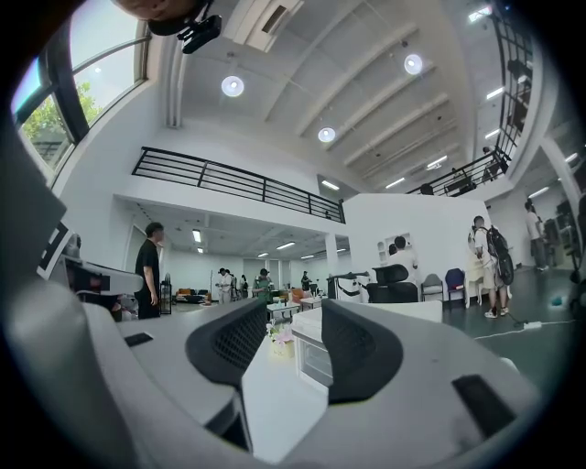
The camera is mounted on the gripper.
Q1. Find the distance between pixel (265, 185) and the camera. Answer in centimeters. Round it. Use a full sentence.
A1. From where the picture was taken, pixel (265, 185) is about 363 cm away.

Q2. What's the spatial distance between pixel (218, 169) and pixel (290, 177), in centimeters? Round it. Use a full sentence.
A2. The straight-line distance between pixel (218, 169) and pixel (290, 177) is 224 cm.

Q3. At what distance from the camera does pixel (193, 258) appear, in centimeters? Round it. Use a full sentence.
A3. Pixel (193, 258) is at a depth of 622 cm.

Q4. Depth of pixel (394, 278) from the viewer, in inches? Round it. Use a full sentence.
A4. Pixel (394, 278) lies at roughly 39 in from the camera.

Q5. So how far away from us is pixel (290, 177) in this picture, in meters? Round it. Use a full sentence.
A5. Along the camera's viewing axis, pixel (290, 177) is 4.39 m out.

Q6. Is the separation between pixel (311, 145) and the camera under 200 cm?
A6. no

